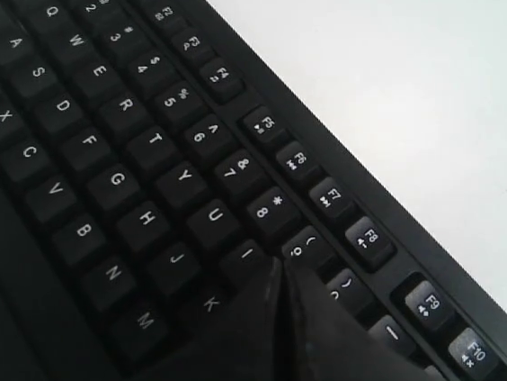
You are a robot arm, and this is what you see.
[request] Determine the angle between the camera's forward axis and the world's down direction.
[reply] approx. 22 deg
